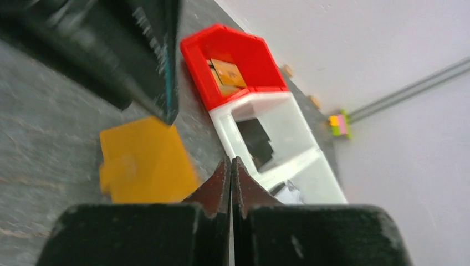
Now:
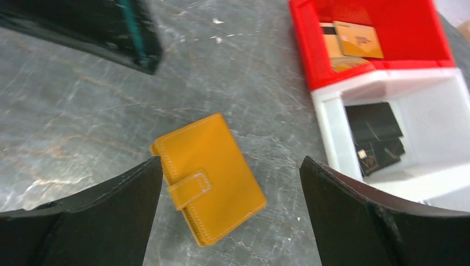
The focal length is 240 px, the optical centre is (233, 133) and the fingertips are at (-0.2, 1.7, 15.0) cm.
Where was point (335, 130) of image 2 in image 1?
[232, 139]
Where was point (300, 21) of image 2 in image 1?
[190, 58]
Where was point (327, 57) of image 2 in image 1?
[216, 85]
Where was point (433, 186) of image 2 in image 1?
[291, 169]
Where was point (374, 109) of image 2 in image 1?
[250, 124]
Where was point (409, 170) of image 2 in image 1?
[277, 162]
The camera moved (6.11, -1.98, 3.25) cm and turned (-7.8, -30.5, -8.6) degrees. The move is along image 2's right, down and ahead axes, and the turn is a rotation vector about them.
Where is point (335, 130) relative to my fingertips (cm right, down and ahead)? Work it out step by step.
In image 1: (232, 139)
Lens distortion: small
Without the rotation = (232, 139) rotated by (7.8, 30.5, 8.6) degrees = (375, 114)
Disparity in x = 375 - 335 = 40 px
Pixels from centre = 375 - 233 = 142 px
Depth = (focal length * move right - pixels from centre * move ahead) / disparity = (240 * 6.11 - 142 * 3.25) / 40 = (1466.4 - 461.5) / 40 = 1004.9 / 40 = 25.1 cm
Right of the camera = (x - centre x) * depth / focal length = (335 - 233) * 25.1 / 240 = 10.7 cm
Down from the camera = (y - centre y) * depth / focal length = (130 - 133) * 25.1 / 240 = -0.3 cm
Offset = (right, down, depth) - fingertips = (10.7, -0.3, 25.1) - (-0.2, 1.7, 15.0) = (10.9, -2.0, 10.1) cm
If I closed now, would that point be between the fingertips? no
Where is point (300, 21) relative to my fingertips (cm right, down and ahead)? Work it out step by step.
In image 1: (190, 58)
Lens distortion: small
Without the rotation = (190, 58) rotated by (7.8, 30.5, 8.6) degrees = (340, 17)
Disparity in x = 340 - 300 = 40 px
Pixels from centre = 340 - 233 = 107 px
Depth = (focal length * move right - pixels from centre * move ahead) / disparity = (240 * 6.11 - 107 * 3.25) / 40 = (1466.4 - 347.75) / 40 = 1118.65 / 40 = 28.0 cm
Right of the camera = (x - centre x) * depth / focal length = (300 - 233) * 28.0 / 240 = 7.8 cm
Down from the camera = (y - centre y) * depth / focal length = (21 - 133) * 28.0 / 240 = -13.1 cm
Offset = (right, down, depth) - fingertips = (7.8, -13.1, 28.0) - (-0.2, 1.7, 15.0) = (8.0, -14.8, 13.0) cm
If I closed now, would that point be between the fingertips? no
